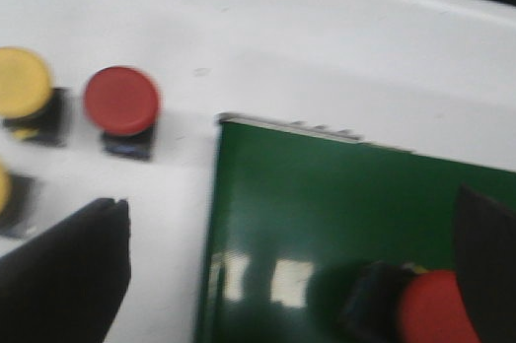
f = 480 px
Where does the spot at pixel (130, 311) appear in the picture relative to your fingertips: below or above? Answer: Below
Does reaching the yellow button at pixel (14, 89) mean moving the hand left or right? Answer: left
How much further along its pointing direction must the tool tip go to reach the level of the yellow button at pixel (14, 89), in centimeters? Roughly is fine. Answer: 14
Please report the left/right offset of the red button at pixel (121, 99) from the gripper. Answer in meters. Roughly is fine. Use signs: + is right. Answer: -0.09
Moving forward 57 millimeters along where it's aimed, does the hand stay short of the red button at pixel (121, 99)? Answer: Yes
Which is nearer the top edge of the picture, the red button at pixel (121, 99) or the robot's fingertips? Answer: The red button at pixel (121, 99)
